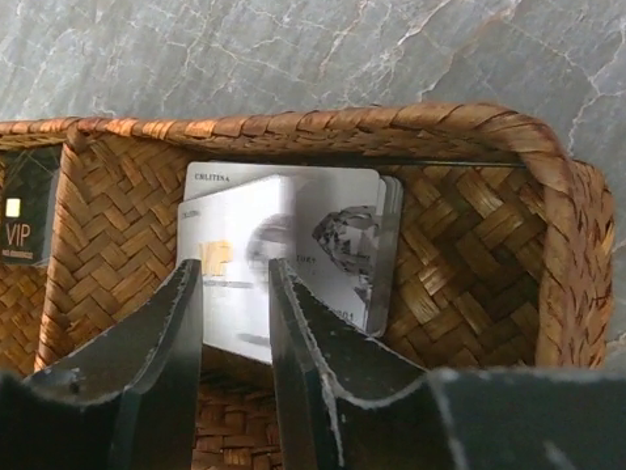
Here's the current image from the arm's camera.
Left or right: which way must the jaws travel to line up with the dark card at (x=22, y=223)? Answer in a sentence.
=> The lateral correction needed for the dark card at (x=22, y=223) is to the left.
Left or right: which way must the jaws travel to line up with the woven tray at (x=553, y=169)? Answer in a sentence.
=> The lateral correction needed for the woven tray at (x=553, y=169) is to the right.
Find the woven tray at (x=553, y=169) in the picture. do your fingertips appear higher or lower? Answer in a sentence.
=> The fingertips are lower in the picture.
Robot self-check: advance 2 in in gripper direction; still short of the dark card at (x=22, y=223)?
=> yep
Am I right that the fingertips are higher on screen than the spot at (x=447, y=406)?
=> Yep.
